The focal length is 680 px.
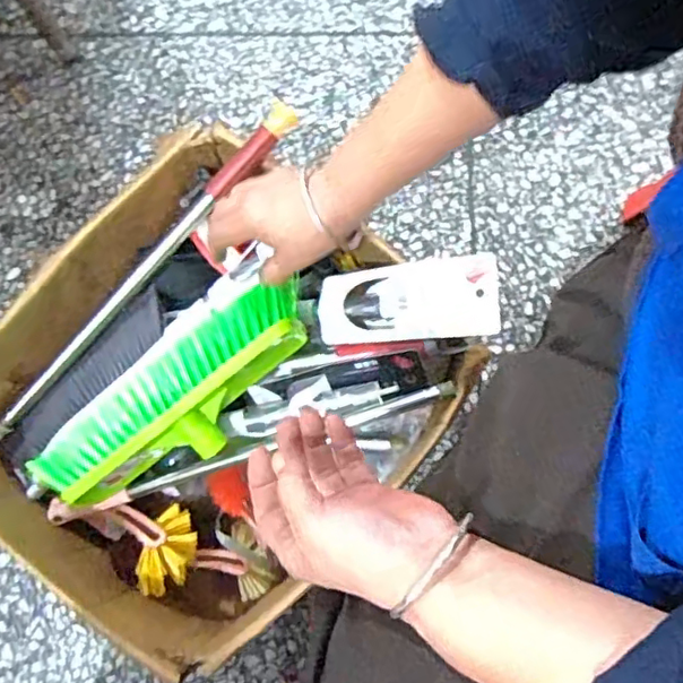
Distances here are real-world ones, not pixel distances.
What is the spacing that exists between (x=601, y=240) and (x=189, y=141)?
52.7 centimetres

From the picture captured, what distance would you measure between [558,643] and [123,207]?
1.778 ft

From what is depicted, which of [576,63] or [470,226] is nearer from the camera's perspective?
[576,63]

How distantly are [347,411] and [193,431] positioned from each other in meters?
0.14

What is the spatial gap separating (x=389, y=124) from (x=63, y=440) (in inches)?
16.96

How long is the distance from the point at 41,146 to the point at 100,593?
591 millimetres

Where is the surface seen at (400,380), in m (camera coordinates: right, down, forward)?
(0.055, 0.036, 0.626)

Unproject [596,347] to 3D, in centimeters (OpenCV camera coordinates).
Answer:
(14.3, 0.3, 38.0)

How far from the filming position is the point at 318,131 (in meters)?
0.91

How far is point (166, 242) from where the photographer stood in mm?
651

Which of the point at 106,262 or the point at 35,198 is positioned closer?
the point at 106,262

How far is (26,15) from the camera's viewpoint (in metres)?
0.95

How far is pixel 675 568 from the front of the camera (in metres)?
0.30

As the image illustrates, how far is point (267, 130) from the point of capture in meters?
0.63

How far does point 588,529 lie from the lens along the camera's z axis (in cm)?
34.6

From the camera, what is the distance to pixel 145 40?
0.94 meters

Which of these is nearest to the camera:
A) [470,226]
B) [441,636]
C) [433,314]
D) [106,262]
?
[441,636]

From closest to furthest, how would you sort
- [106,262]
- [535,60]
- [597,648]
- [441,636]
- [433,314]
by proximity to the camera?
1. [597,648]
2. [441,636]
3. [535,60]
4. [433,314]
5. [106,262]

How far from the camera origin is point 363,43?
0.93 meters

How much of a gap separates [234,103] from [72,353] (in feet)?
1.40

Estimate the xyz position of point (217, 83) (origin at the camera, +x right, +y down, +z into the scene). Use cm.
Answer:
(-16.8, -35.2, 92.3)

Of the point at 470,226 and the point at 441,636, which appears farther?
the point at 470,226

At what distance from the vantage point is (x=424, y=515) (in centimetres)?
34.5
